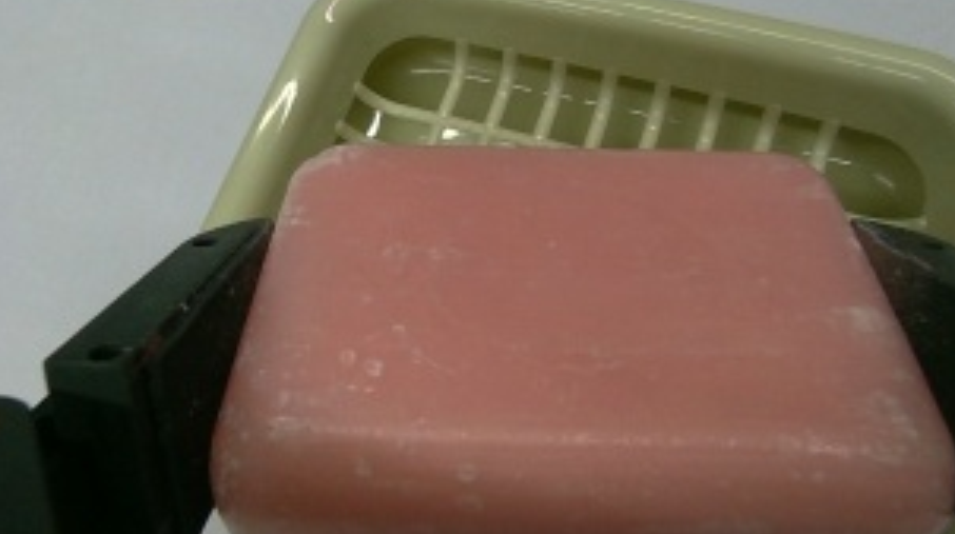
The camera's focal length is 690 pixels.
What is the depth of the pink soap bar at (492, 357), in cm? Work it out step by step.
Physical span ≈ 6.8 cm
Edges: (240, 352), (914, 366)
Span in pixels = √((914 - 240)² + (366 - 352)²) = 674 px
Distance from the camera = focal length · physical span / span in pixels = 690 · 6.8 / 674 = 7.0 cm
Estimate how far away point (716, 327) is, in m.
0.070
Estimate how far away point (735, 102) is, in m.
0.122
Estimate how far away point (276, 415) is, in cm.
6.3
